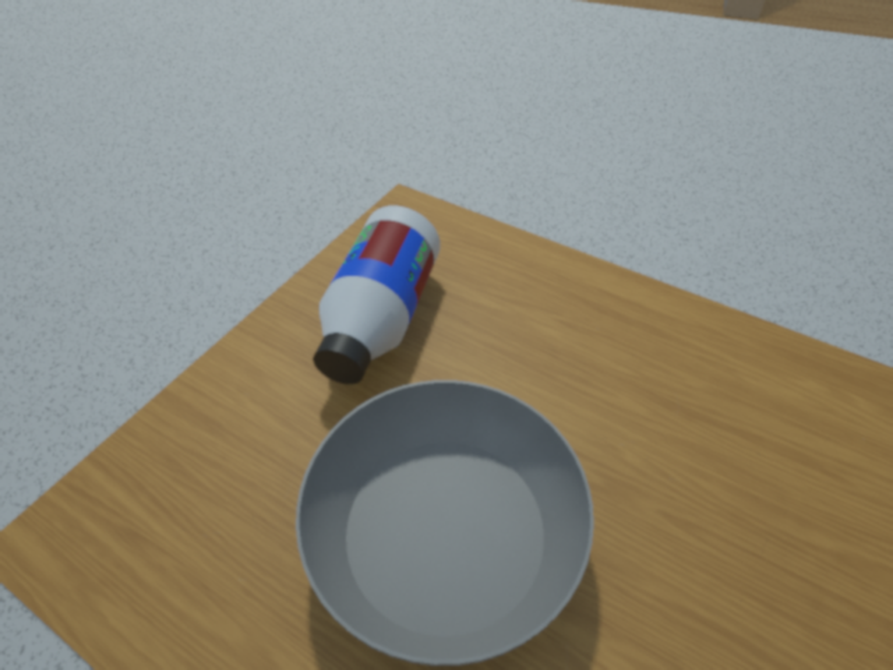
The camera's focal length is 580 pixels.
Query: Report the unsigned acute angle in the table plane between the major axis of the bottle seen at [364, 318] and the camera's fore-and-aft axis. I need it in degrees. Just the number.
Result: 16
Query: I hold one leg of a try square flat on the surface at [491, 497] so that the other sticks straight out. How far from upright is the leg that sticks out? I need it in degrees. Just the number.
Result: 0
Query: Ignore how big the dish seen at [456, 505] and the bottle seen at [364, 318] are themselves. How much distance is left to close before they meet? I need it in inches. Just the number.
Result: 1.0
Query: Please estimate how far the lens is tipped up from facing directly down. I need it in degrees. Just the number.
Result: 41
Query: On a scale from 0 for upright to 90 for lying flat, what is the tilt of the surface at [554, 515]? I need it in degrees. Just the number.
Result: 38
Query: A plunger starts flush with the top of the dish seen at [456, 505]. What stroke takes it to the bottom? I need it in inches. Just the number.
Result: 1.3
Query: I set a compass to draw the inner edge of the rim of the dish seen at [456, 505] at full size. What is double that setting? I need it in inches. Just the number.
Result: 5.1
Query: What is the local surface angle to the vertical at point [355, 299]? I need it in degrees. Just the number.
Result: 60
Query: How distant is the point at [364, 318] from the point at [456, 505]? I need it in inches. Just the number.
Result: 4.4
